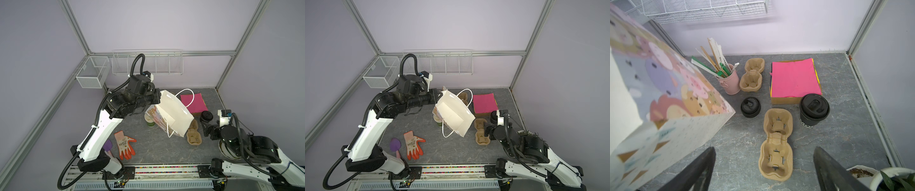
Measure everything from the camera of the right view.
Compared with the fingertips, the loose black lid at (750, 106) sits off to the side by 6.0 cm to the left.
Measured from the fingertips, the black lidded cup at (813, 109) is 28.3 cm away.
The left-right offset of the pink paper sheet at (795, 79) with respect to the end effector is 14.4 cm to the right.
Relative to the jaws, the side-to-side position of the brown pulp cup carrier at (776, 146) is 4.4 cm to the right.
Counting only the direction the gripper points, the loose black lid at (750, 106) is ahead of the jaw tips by 33.2 cm.
